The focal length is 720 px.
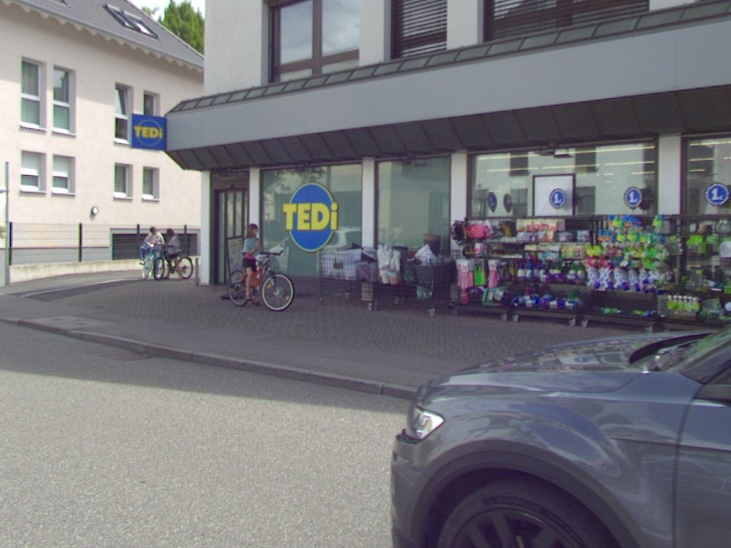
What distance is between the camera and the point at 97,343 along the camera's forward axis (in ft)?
33.7

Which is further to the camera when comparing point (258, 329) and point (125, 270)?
point (125, 270)

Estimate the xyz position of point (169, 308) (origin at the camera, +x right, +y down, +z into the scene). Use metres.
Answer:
(-3.65, 0.62, 13.28)

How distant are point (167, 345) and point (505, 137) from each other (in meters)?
5.50

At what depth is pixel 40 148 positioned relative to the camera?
74.4 feet

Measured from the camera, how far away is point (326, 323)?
10875 millimetres

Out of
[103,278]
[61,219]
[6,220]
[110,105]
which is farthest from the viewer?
[110,105]

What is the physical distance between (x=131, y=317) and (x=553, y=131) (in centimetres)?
756

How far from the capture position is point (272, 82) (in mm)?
14908

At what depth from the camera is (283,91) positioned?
511 inches

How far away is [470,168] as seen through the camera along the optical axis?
11637mm

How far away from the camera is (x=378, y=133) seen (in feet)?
38.2

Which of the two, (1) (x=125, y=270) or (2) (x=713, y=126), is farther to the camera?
(1) (x=125, y=270)

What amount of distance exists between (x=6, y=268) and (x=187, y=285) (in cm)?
866

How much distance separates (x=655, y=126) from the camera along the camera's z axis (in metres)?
9.09

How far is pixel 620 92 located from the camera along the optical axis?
9.01 meters

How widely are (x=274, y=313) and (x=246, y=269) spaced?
101 centimetres

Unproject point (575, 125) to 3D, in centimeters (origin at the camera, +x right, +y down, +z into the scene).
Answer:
(278, -192, 964)

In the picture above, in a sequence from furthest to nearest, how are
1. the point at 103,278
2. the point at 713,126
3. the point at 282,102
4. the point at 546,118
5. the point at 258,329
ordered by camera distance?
the point at 103,278 > the point at 282,102 > the point at 258,329 > the point at 546,118 > the point at 713,126

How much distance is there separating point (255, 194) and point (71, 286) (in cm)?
554

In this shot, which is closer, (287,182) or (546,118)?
(546,118)

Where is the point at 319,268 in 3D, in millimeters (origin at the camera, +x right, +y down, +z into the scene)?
(-889, -102, 13910)

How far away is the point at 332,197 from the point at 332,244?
871 millimetres
